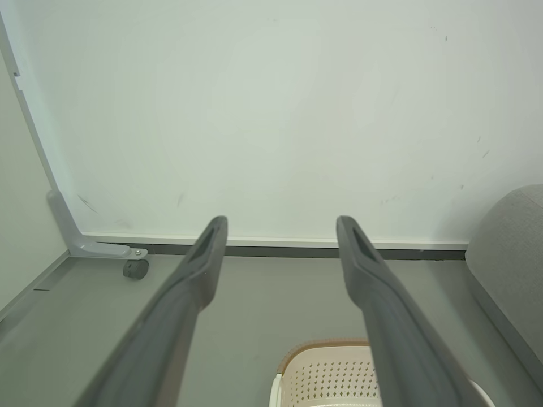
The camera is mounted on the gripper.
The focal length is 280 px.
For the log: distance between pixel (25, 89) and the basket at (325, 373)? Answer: About 83.9 cm, straight-line.
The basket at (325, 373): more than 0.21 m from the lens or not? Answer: Yes.
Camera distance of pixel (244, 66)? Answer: Somewhere near 59.4 cm.
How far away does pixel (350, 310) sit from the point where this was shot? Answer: Looks like 66.7 cm.
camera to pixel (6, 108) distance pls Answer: It's roughly 54.1 cm from the lens.
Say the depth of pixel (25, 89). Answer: It's roughly 58.3 cm from the lens.
